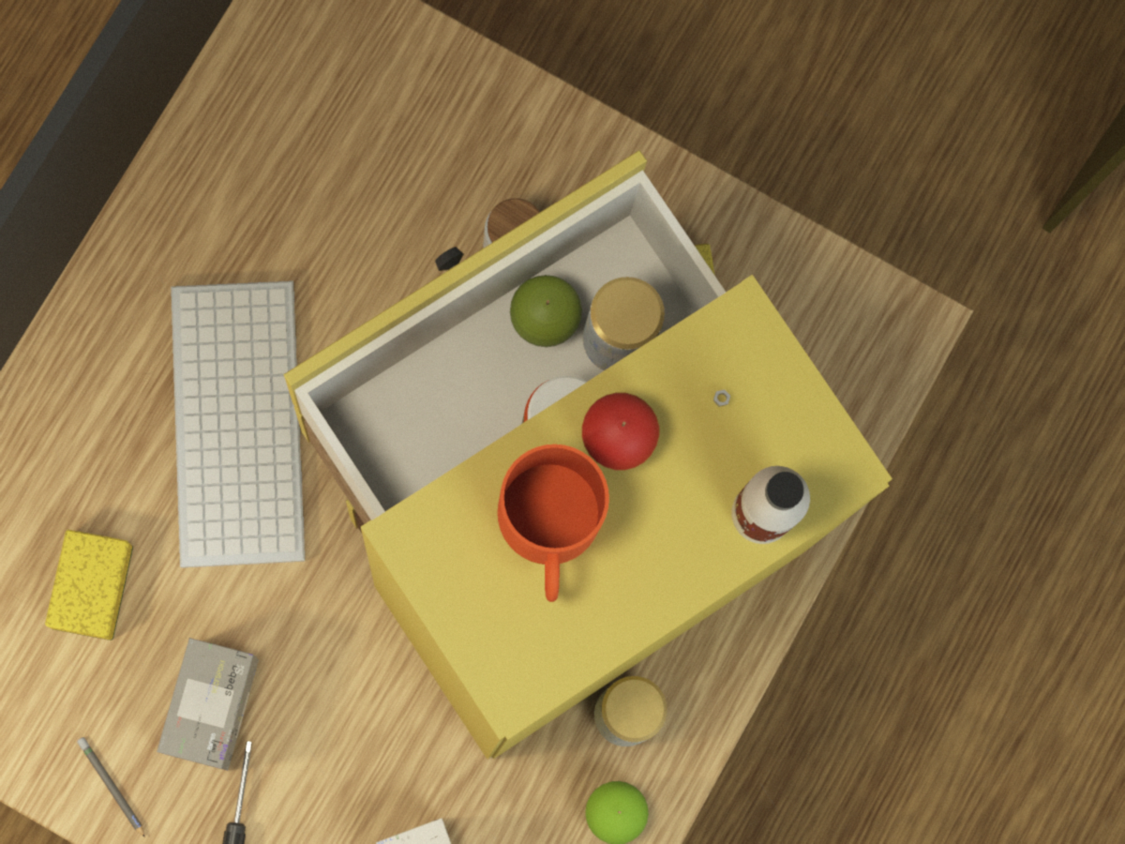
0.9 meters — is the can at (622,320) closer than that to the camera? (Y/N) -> N.
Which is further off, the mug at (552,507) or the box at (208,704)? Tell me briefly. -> It's the box.
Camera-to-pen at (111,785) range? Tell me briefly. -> About 2.5 meters.
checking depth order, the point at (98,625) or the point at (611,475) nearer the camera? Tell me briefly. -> Closer: the point at (611,475)
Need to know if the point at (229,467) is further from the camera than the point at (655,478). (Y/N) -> Y.
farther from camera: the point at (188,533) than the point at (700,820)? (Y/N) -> N.
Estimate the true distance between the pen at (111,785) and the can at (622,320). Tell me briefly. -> Estimated: 0.8 meters.
